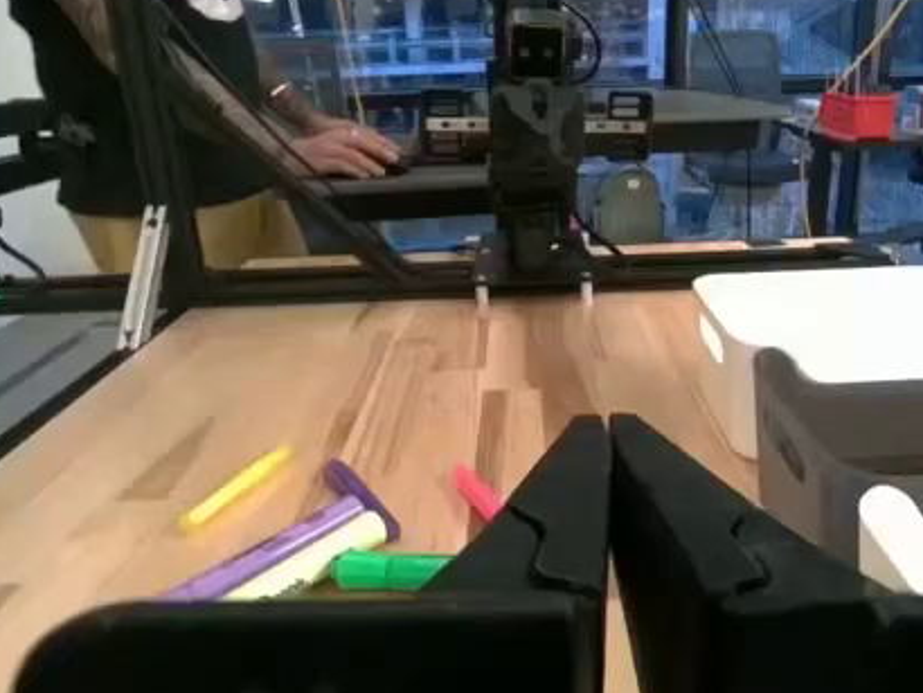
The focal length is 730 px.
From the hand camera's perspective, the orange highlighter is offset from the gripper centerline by 189mm down.
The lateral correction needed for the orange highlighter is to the left.
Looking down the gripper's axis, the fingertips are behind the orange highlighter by 271mm.
